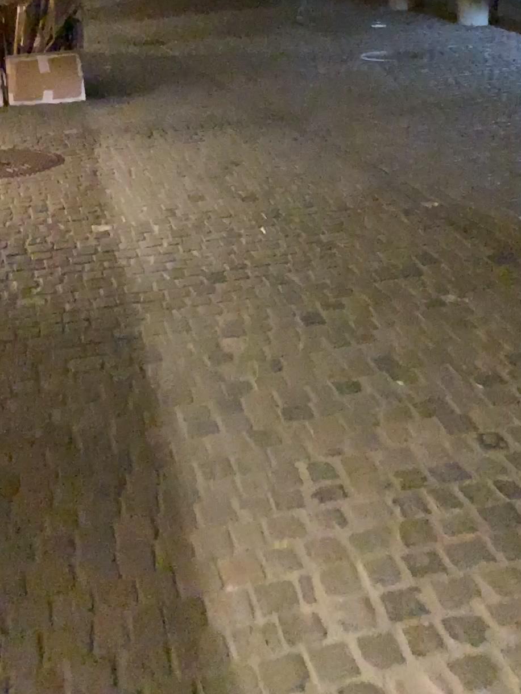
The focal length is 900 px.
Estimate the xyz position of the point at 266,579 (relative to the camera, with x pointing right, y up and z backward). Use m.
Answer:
(0.01, -0.51, -2.02)

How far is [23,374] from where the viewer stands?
2.96 metres

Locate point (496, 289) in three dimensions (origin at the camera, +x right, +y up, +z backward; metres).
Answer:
(0.92, 0.22, -3.47)

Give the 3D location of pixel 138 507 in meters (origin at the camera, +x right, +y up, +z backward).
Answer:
(-0.30, -0.39, -2.28)

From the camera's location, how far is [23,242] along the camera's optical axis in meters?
4.14

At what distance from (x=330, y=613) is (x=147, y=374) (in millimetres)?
1225

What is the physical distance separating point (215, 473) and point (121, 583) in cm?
47

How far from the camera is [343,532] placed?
2158mm

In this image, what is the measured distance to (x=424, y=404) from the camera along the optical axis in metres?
2.69

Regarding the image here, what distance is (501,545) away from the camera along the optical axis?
2082 millimetres

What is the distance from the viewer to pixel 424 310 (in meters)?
3.31

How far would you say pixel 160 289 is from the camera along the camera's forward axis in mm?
3567

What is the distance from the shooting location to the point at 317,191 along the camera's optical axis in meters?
4.70

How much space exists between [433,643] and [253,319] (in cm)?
166

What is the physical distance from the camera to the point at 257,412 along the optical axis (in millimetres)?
2695
